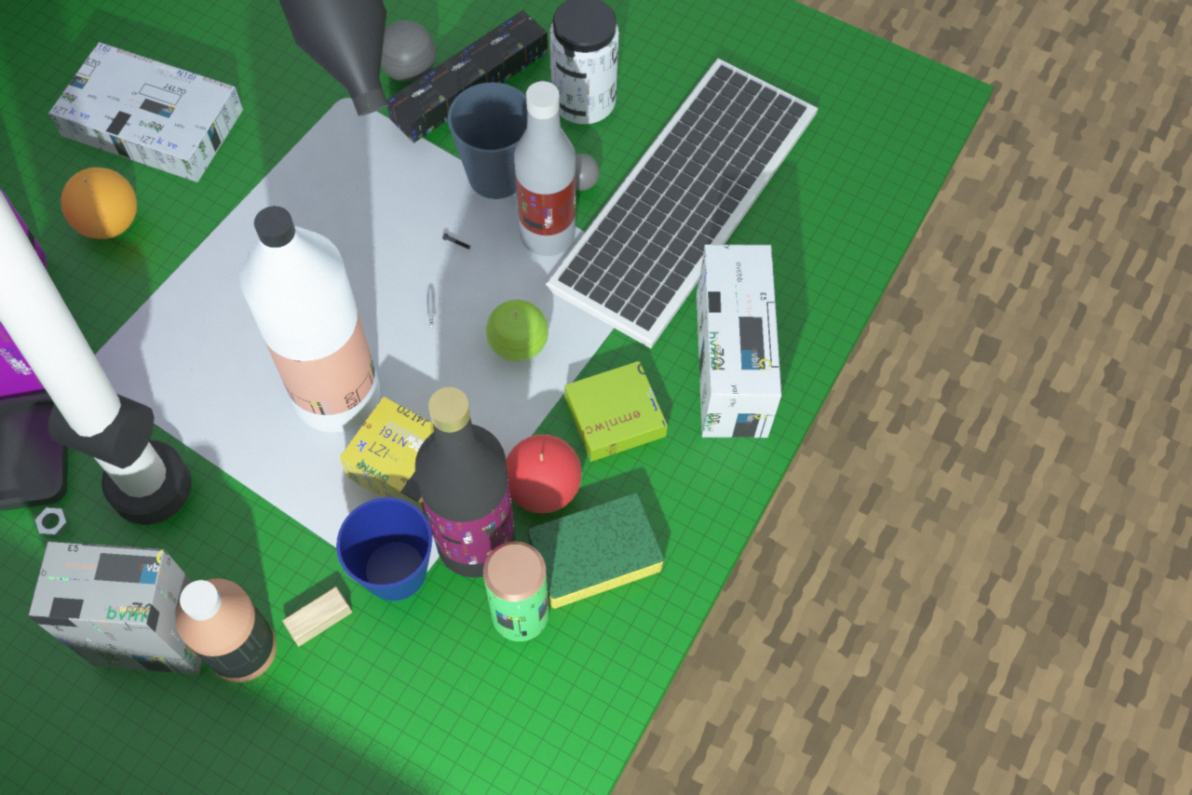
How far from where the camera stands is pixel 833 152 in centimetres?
146.6

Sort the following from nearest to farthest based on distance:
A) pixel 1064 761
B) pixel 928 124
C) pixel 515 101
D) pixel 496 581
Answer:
pixel 496 581, pixel 515 101, pixel 928 124, pixel 1064 761

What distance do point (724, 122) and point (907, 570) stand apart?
35.88 inches

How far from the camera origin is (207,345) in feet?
4.421

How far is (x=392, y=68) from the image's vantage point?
145.7 centimetres

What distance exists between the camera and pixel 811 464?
2.148m

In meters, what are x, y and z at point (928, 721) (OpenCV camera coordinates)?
(0.499, 0.487, 1.969)

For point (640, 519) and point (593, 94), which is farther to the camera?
point (593, 94)

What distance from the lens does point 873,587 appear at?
205.9 centimetres

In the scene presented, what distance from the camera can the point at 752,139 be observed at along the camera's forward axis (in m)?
1.450

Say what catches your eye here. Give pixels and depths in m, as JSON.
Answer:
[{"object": "jar", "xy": [584, 60], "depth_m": 1.374}]

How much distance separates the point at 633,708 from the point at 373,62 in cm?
63.3

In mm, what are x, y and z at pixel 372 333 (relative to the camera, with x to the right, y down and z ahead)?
(-231, -66, 1357)

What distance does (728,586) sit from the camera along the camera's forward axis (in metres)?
2.056

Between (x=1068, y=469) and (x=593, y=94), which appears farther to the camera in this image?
(x=1068, y=469)

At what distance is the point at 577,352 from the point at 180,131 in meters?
0.496

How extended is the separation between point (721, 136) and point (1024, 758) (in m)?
1.083

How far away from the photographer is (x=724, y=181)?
1425mm
